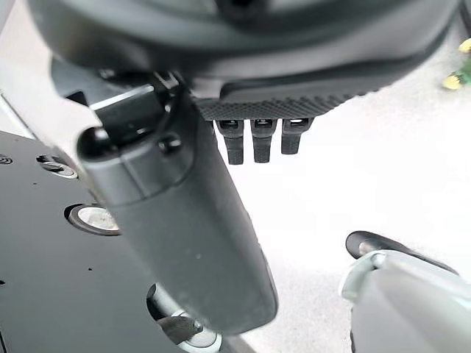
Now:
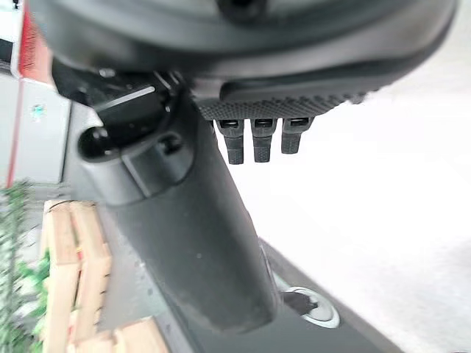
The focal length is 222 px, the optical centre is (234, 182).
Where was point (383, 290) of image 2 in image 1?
hidden
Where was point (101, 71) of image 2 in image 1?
on the gripper
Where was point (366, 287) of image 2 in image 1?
hidden
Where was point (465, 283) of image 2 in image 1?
[326, 310]
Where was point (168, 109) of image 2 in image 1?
on the gripper
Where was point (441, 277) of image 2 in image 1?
[308, 303]
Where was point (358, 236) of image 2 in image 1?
hidden
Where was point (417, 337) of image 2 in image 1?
out of view
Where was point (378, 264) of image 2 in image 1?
hidden
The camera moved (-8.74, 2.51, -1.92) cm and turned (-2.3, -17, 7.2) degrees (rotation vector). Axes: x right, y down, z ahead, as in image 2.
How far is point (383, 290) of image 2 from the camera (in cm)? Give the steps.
In image 1: hidden, so can't triangulate
Estimated depth ~ 52.1 cm
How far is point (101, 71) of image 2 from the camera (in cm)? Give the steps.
In image 1: it moves with the camera, so can't triangulate
Estimated depth ~ 4.9 cm
